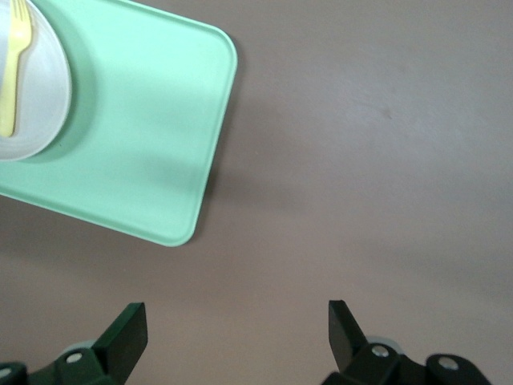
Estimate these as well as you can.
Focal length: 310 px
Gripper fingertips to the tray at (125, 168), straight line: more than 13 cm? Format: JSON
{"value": true}
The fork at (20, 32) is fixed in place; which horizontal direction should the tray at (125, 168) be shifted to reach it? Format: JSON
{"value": "left"}
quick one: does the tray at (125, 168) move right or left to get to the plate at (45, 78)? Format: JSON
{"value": "left"}
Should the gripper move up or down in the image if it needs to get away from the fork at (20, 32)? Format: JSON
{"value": "down"}
